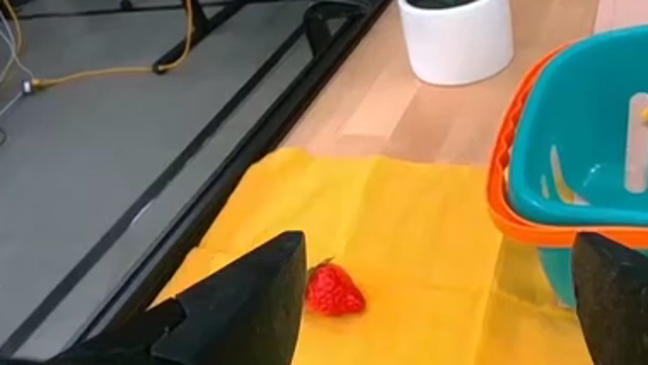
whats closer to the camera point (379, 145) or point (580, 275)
point (580, 275)

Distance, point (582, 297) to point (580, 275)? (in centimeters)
around 0.4 centimeters

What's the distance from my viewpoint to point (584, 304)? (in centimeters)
around 9.6 centimeters

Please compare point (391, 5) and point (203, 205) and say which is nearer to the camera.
point (203, 205)

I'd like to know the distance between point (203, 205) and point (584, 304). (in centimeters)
around 35.7 centimeters

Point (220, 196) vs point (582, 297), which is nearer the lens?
point (582, 297)

